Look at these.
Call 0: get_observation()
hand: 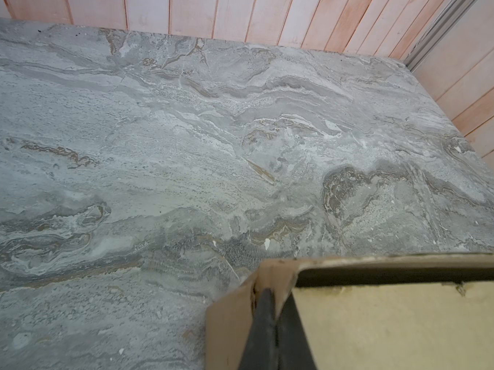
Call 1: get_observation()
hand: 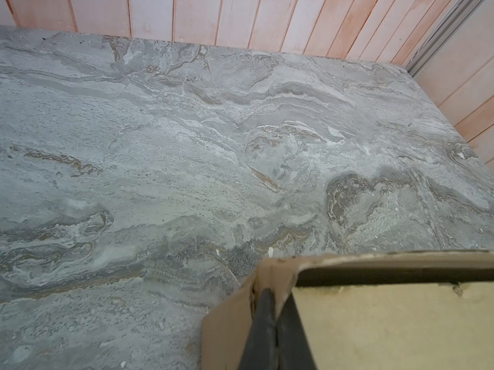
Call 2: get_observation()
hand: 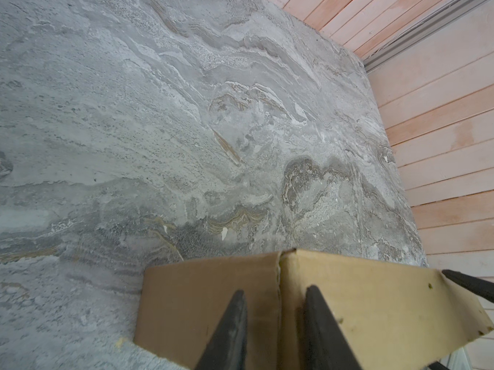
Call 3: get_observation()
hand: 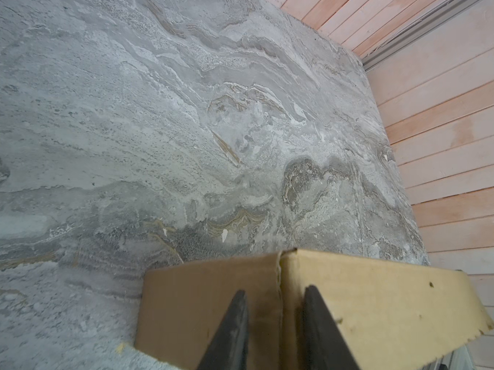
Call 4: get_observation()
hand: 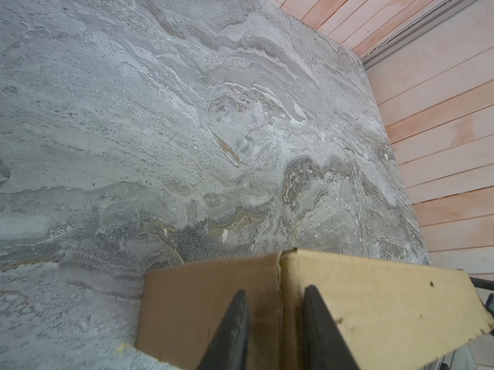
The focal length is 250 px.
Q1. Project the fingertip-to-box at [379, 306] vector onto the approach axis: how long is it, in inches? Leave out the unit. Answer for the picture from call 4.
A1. 0.9

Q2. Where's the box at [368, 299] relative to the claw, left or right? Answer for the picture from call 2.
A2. right

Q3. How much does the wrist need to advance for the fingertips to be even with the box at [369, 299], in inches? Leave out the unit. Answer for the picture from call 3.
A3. 0.8

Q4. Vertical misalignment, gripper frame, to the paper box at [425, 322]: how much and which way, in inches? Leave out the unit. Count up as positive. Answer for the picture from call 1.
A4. -1.2

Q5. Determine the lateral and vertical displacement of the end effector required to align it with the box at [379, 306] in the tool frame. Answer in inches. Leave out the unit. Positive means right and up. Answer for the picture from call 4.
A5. 2.2, -1.4

